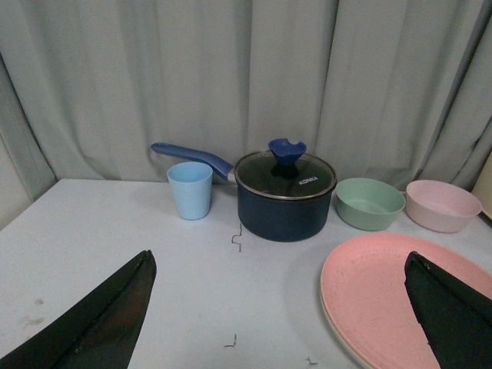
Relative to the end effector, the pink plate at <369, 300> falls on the right.
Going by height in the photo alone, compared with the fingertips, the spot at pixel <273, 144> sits higher.
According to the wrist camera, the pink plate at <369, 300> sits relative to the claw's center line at 25 cm down.
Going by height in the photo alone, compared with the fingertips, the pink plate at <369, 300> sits lower.
